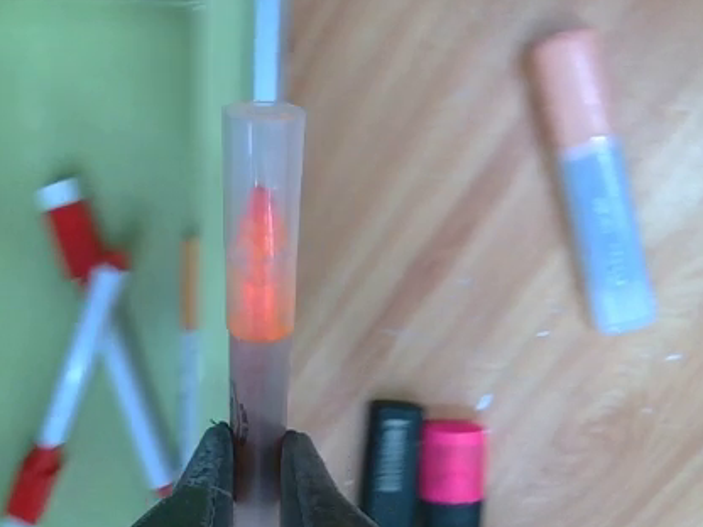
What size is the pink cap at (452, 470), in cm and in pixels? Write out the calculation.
Physical size ≈ 3.6 cm
Edge pixels: (452, 421), (452, 504)
Size in pixels = 504 − 421 = 83 px
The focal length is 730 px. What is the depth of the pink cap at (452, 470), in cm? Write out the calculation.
Distance from the camera = focal length × physical size / size in pixels = 730 × 3.6 / 83 = 31.7 cm
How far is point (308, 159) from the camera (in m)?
0.30
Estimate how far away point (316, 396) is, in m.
0.33
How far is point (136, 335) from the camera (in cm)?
24.7
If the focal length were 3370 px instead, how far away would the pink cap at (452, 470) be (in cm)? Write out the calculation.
Distance from the camera = focal length × physical size / size in pixels = 3370 × 3.6 / 83 = 146.2 cm
